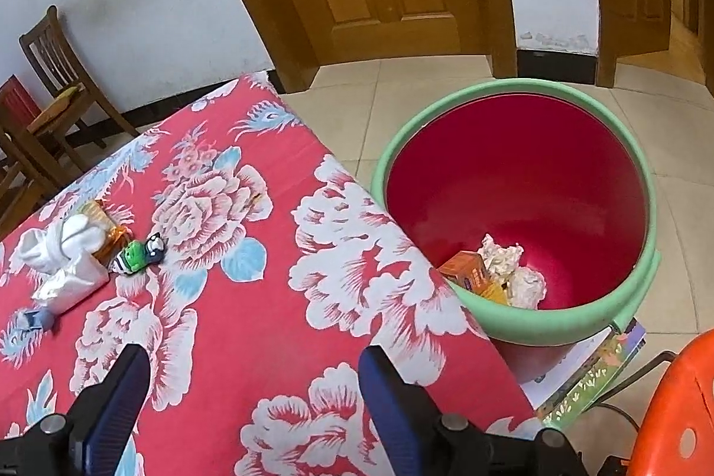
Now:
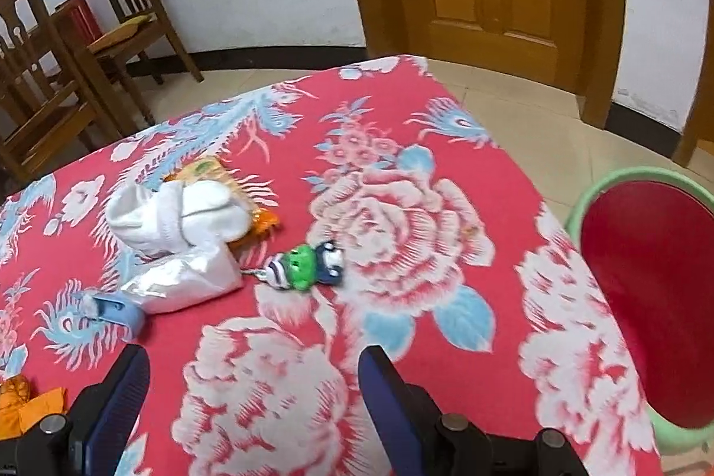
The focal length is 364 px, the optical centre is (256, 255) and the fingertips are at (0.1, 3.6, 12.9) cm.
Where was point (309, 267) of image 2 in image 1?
[136, 254]
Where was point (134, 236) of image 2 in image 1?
[37, 262]
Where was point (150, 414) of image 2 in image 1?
[58, 378]
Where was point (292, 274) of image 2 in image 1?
[127, 261]
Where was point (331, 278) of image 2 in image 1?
[153, 257]
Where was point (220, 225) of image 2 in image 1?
[84, 242]
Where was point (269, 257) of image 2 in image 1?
[117, 255]
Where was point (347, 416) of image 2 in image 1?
[162, 346]
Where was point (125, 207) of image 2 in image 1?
[28, 245]
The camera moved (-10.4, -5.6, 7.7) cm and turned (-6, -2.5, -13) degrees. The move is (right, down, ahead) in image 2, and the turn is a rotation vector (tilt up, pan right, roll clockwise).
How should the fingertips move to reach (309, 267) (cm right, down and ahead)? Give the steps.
In image 1: (136, 254)
Lens distortion: small
Corrected for the turn = (136, 254) rotated by (6, 2.5, 13) degrees = (160, 191)
Parallax in x = 160 - 309 = -149 px
Pixels from centre = 160 - 256 = -96 px
Depth = (focal length * move right - pixels from centre * move ahead) / parallax = (364 * (-10.4) - (-96) * 7.7) / (-149) = (-3785.6 - (-739.2)) / (-149) = -3046.4 / (-149) = 20.4 cm
Right of the camera = (x - centre x) * depth / focal length = (309 - 256) * 20.4 / 364 = 3.0 cm
Down from the camera = (y - centre y) * depth / focal length = (267 - 255) * 20.4 / 364 = 0.7 cm
From the fingertips = (right, down, depth) - fingertips = (3.0, 0.7, 20.4) - (0.1, 3.6, 12.9) = (2.9, -2.9, 7.5) cm
Is that point where the fingertips would close? no
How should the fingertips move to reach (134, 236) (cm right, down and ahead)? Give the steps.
In image 1: (37, 262)
Lens distortion: too large to triangulate
Depth by eye: about 21.5 cm
Right of the camera: about -7.5 cm
Down from the camera: about -1.2 cm
From the fingertips = (right, down, depth) - fingertips = (-7.5, -1.2, 21.5) - (0.1, 3.6, 12.9) = (-7.6, -4.8, 8.6) cm
Is that point where the fingertips would close? no
